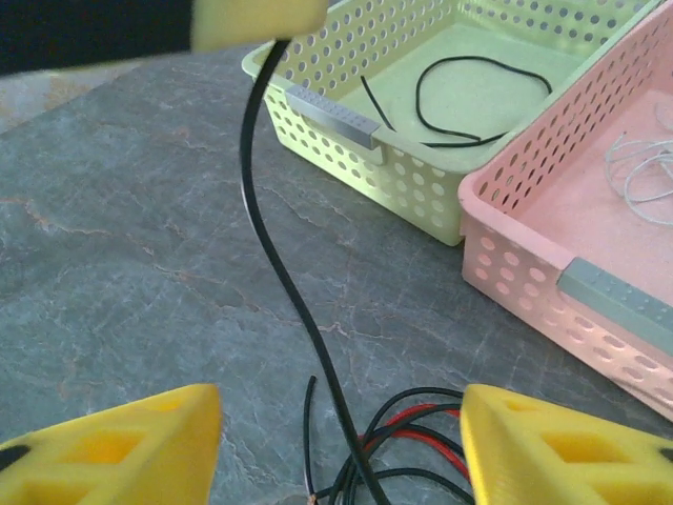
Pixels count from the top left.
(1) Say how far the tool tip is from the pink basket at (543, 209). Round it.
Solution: 0.25 m
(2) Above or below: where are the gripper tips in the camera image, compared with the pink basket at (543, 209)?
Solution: below
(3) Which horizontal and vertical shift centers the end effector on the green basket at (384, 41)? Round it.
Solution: 0.04 m right; 0.08 m up
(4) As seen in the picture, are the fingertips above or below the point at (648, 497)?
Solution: above
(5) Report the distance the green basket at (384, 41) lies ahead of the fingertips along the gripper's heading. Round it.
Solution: 0.38 m
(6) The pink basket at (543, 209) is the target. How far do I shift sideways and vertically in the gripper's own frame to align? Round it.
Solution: 0.14 m right; 0.03 m down
